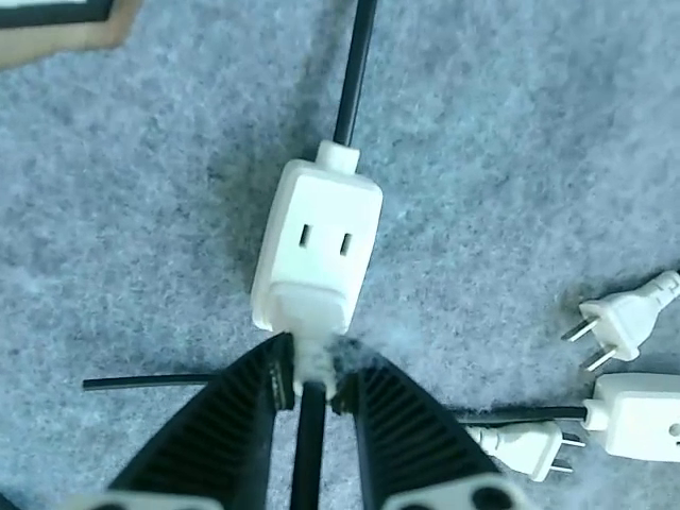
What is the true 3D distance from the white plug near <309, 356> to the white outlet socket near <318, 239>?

Roughly 3.0 cm.

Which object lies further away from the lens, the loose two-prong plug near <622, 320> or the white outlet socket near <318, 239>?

The loose two-prong plug.

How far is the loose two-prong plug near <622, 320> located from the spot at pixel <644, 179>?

Roughly 4.7 cm.

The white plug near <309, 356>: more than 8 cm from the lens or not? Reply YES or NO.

YES.

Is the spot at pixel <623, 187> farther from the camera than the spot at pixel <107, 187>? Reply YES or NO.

YES.

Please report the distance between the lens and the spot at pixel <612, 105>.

Roughly 13.7 cm.

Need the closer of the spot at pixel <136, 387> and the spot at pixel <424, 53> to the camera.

The spot at pixel <424, 53>.

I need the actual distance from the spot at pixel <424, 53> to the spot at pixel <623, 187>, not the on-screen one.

Roughly 7.5 cm.

